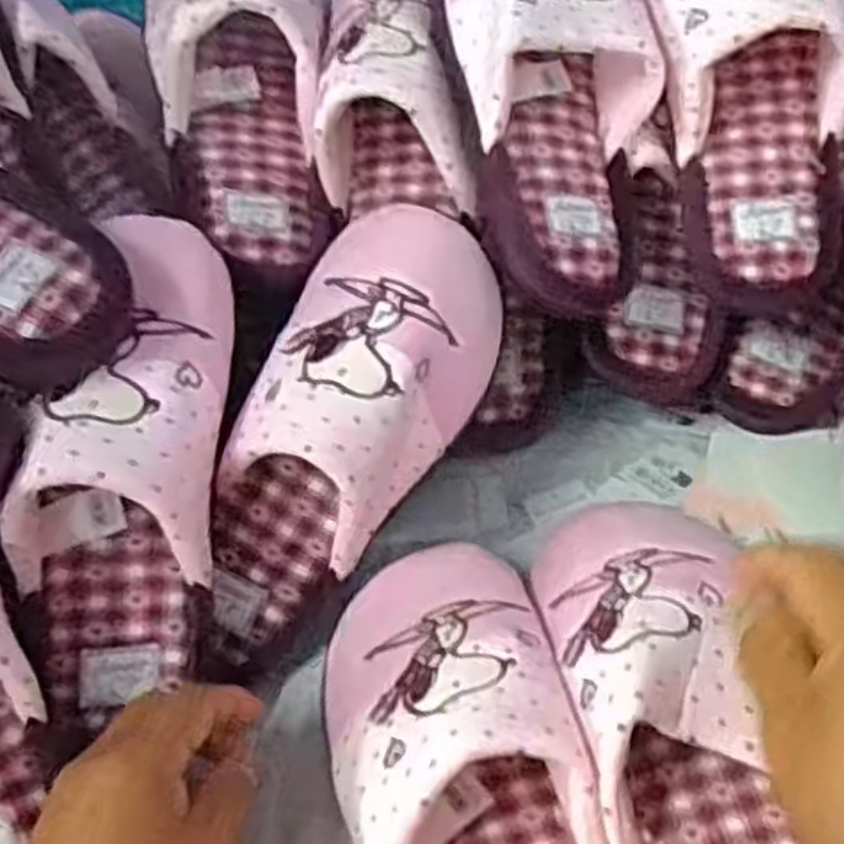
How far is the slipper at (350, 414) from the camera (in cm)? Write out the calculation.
Edge pixels: (458, 220), (206, 674)
Actual span parallel to the image plane: about 25.6 cm
Span in the image = sqrt((458 - 206)^2 + (674 - 220)^2) = 519 px
Focal length: about 980 px
Distance from the camera = focal length * actual span / span in the image = 980 * 25.6 / 519 = 48.3 cm
